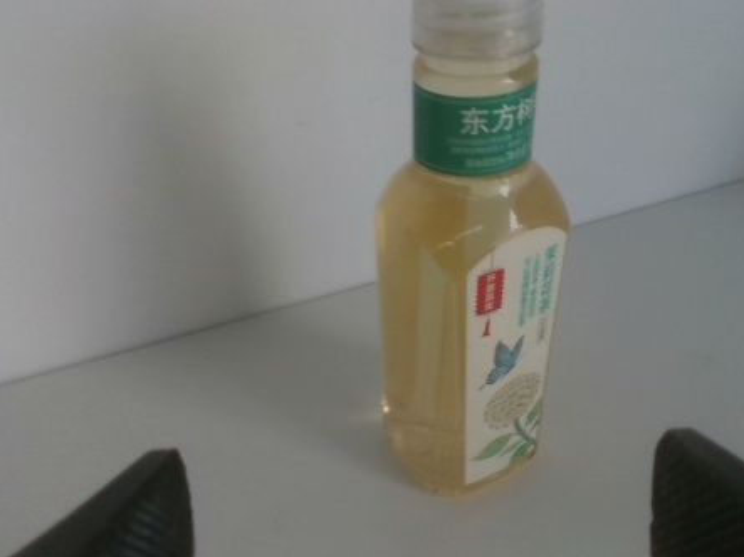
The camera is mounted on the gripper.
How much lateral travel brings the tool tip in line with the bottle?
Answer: right by 2.0cm
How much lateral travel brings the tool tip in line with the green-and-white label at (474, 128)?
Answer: right by 1.9cm
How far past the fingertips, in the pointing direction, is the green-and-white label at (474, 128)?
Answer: 14.4cm
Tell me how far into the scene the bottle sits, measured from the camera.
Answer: 25.5cm
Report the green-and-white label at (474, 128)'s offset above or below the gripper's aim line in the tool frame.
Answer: up by 3.8cm
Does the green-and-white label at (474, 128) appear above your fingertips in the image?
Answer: yes
